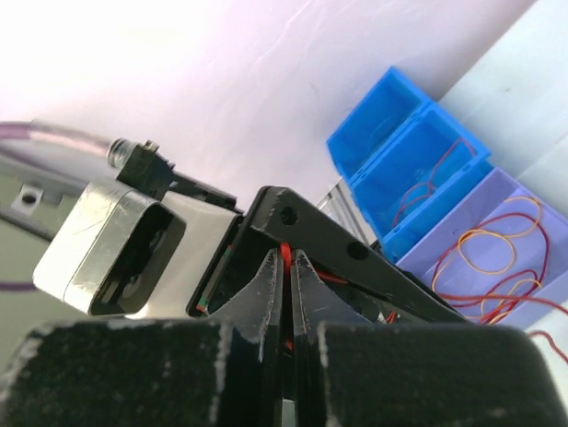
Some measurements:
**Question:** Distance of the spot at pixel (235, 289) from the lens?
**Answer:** About 15.8 cm from the camera.

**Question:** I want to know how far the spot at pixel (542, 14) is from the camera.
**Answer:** Close to 60.7 cm.

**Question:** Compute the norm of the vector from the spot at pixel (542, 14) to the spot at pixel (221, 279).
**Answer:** I get 75.2 cm.

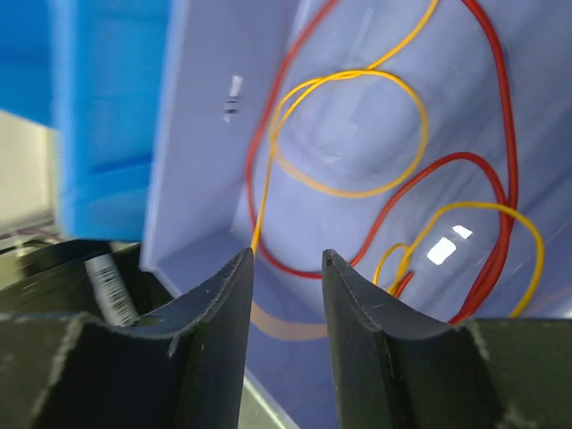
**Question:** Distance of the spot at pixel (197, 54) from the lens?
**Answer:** About 15.9 cm from the camera.

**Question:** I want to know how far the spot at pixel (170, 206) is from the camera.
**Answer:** Close to 20.8 cm.

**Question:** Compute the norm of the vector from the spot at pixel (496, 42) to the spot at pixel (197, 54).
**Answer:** I get 12.5 cm.

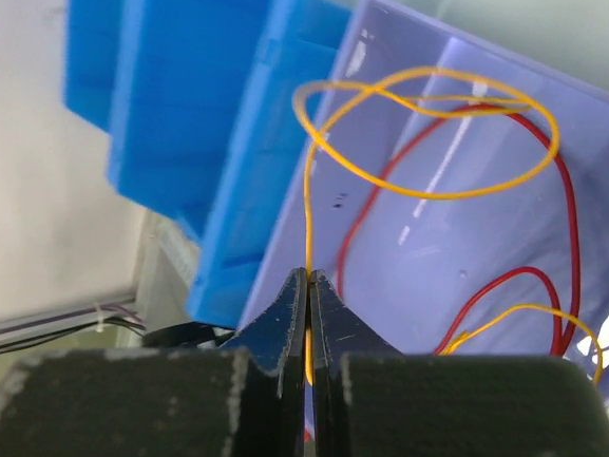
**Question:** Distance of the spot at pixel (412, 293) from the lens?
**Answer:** About 26.4 cm from the camera.

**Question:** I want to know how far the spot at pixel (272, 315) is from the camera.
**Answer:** Close to 9.9 cm.

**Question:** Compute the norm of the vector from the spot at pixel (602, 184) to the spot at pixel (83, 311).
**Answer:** I get 64.5 cm.

